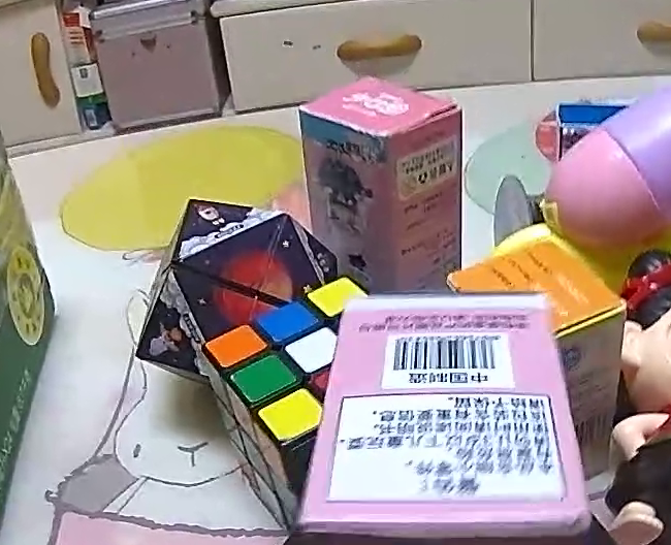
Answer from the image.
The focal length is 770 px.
Input: Please report the distance between the lens and the spot at pixel (150, 109).
Output: I'd estimate 1.35 meters.
Input: Please report the distance between the lens and the spot at pixel (65, 166).
Output: I'd estimate 0.45 meters.
Input: Please report the distance between the lens and the spot at pixel (89, 114).
Output: I'd estimate 1.37 meters.
Input: Please report the distance between the lens and the spot at pixel (134, 11).
Output: I'd estimate 1.25 meters.
Input: Please report the distance between the lens and the spot at pixel (558, 46).
Output: I'd estimate 1.22 meters.
Input: Please report the distance between the lens and the spot at pixel (443, 29).
Output: I'd estimate 1.23 meters.
Input: From the camera, how far is the spot at pixel (176, 450)?
Output: It's 0.25 meters away.
Input: Find the real distance, not the image one, between the spot at pixel (65, 166) and the spot at pixel (134, 11).
Output: I'd say 0.91 meters.
